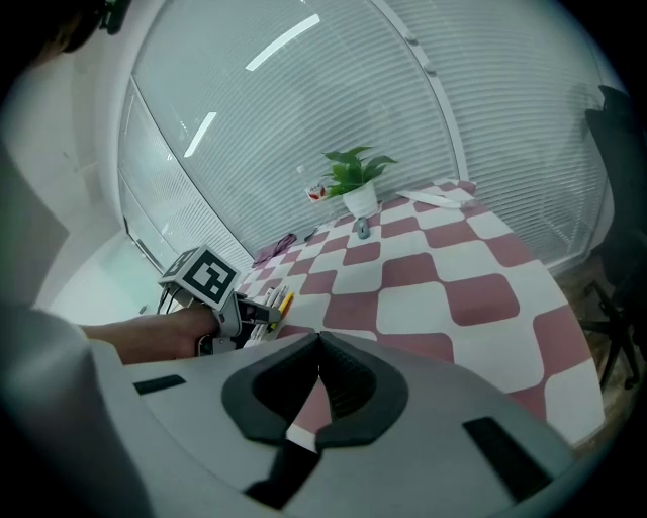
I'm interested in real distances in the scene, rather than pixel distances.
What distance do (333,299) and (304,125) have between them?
21.74 inches

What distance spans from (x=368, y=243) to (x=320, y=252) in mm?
141

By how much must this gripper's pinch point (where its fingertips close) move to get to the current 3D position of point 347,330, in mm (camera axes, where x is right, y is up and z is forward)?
(42, -50, 94)

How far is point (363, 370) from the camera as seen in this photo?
6.2cm

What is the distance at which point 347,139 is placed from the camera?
0.42 metres

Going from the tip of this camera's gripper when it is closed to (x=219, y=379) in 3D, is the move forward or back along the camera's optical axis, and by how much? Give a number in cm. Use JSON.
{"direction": "back", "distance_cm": 6.1}

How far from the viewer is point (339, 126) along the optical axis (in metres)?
0.40

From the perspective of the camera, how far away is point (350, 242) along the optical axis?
1.262 feet

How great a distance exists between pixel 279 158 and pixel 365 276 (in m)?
0.55

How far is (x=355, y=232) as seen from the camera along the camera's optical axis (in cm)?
41.3

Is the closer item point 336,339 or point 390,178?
point 336,339

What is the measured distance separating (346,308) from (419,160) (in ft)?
1.66

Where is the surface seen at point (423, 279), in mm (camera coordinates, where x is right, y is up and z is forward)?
(144, -33, 195)

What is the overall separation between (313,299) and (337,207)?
1.290 ft

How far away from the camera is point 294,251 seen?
0.54 metres

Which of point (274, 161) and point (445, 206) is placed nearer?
point (445, 206)

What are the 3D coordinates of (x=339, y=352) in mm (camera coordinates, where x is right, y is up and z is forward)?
(9, -55, 79)

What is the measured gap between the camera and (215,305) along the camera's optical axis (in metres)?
0.15

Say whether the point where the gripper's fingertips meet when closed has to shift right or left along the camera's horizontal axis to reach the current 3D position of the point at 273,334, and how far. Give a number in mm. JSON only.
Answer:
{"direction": "left", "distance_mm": 87}

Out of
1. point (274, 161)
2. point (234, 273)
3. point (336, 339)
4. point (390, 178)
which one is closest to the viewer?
point (336, 339)

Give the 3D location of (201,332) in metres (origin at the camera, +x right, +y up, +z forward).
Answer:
(-0.139, -0.087, 0.138)

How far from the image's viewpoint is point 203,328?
139 mm

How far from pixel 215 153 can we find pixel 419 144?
2.738 ft

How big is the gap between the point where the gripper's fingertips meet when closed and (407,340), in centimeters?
11.8

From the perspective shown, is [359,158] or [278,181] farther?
[278,181]

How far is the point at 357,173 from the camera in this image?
376 millimetres

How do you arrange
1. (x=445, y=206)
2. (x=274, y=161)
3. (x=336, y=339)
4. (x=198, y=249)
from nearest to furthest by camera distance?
(x=336, y=339), (x=198, y=249), (x=445, y=206), (x=274, y=161)
